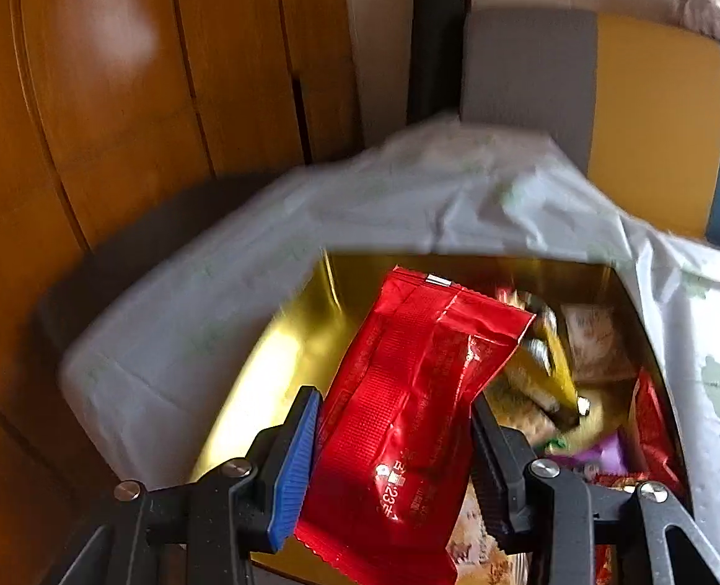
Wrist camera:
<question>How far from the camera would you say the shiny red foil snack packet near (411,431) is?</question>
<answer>around 10 cm</answer>
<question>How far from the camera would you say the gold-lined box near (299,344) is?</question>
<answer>around 32 cm</answer>
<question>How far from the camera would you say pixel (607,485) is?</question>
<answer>around 15 cm</answer>
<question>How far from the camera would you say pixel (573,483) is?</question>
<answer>around 6 cm</answer>
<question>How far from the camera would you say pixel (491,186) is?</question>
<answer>around 51 cm</answer>
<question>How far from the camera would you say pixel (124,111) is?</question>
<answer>around 63 cm</answer>
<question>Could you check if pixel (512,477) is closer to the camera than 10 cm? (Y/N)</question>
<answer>Y</answer>
